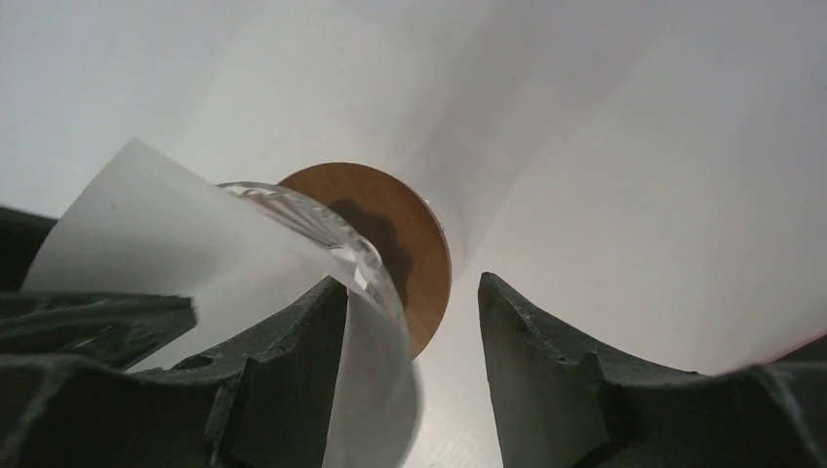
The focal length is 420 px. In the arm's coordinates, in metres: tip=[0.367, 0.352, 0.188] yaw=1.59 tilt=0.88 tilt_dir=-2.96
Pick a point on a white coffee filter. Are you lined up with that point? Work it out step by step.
White coffee filter: pixel (147, 224)
Where the gripper would land if lowered vertically: (427, 271)
Gap right in the image ≈ -0.061 m
Gap up in the image ≈ 0.020 m
Image right, in the arm's axes = (cos(yaw), sin(yaw)) = (cos(1.59), sin(1.59)) = (-0.019, 1.000)
Image up, in the arm's axes = (-sin(yaw), cos(yaw)) = (-1.000, -0.019)
Move = gap right × image right + gap up × image up = -0.061 × (-0.019, 1.000) + 0.020 × (-1.000, -0.019) = (-0.019, -0.061) m
Goal = tip + move = (0.367, 0.352) + (-0.019, -0.061) = (0.348, 0.291) m
Distance to move = √((-0.019)² + (-0.061)²) = 0.064 m
Lined up (within 0.02 m)? 0.064 ≥ 0.02, so no
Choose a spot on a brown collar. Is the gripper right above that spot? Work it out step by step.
Brown collar: pixel (413, 229)
Where the gripper would land if lowered vertically: (427, 271)
Gap right in the image ≈ -0.007 m
Gap up in the image ≈ 0.018 m
Image right, in the arm's axes = (cos(yaw), sin(yaw)) = (cos(1.59), sin(1.59)) = (-0.019, 1.000)
Image up, in the arm's axes = (-sin(yaw), cos(yaw)) = (-1.000, -0.019)
Move = gap right × image right + gap up × image up = -0.007 × (-0.019, 1.000) + 0.018 × (-1.000, -0.019) = (-0.018, -0.007) m
Goal = tip + move = (0.367, 0.352) + (-0.018, -0.007) = (0.349, 0.345) m
Distance to move = √((-0.018)² + (-0.007)²) = 0.019 m
Lined up (within 0.02 m)? 0.019 < 0.02, so yes
